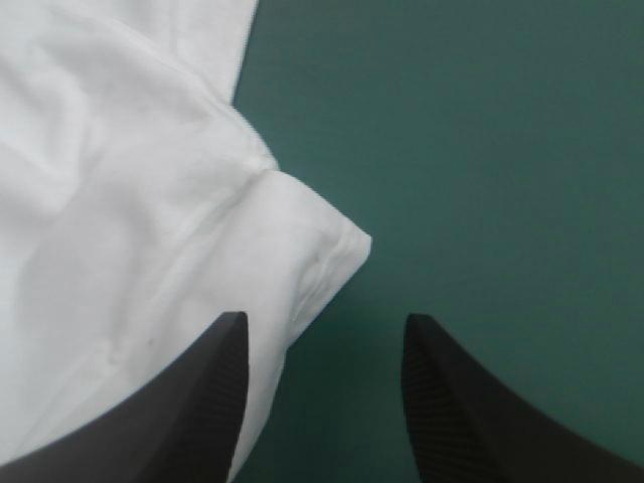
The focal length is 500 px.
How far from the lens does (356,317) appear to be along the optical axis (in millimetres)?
219

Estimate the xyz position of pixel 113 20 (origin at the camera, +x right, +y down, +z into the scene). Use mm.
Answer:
(-97, -92, 234)

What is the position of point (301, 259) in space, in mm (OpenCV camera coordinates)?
(-8, 17, 204)

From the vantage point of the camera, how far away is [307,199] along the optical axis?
0.703ft

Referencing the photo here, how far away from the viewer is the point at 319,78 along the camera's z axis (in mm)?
239

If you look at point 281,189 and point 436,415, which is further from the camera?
point 281,189

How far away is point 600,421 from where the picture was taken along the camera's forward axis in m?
0.215

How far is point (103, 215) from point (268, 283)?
76mm

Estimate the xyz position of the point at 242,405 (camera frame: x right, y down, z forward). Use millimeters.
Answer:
(-18, 43, 114)

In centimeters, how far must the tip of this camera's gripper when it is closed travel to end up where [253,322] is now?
8.0

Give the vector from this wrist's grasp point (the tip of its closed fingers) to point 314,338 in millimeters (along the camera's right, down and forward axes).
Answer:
(-4, 20, 95)

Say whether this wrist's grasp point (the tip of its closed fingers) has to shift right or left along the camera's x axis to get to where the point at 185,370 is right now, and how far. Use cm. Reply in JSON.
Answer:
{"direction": "left", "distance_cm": 2.6}

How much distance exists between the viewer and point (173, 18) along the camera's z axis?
241 millimetres

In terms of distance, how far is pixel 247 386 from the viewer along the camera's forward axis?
0.390 ft

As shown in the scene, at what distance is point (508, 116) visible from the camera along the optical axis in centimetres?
23.9

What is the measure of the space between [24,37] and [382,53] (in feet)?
0.548

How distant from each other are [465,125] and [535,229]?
58mm

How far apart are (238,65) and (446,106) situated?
0.332ft

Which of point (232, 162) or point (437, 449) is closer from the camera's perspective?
point (437, 449)

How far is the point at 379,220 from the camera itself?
8.94 inches

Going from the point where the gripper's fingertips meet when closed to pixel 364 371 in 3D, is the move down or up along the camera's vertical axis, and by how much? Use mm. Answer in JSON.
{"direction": "down", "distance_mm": 34}

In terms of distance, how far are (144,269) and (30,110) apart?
0.090 meters

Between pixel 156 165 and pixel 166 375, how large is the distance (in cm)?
14.3

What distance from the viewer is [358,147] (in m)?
0.234
